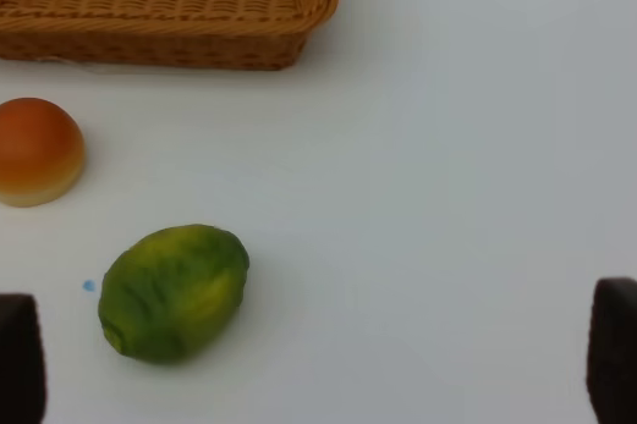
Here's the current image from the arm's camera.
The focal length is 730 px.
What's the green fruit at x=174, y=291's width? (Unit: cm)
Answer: The green fruit at x=174, y=291 measures 7.1 cm across.
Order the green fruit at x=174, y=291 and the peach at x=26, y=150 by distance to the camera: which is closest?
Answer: Depth-wise, of the green fruit at x=174, y=291 and the peach at x=26, y=150, the nearer is the green fruit.
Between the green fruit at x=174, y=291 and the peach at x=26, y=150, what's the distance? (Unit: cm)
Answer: Straight-line distance, the green fruit at x=174, y=291 to the peach at x=26, y=150: 15.1 cm.
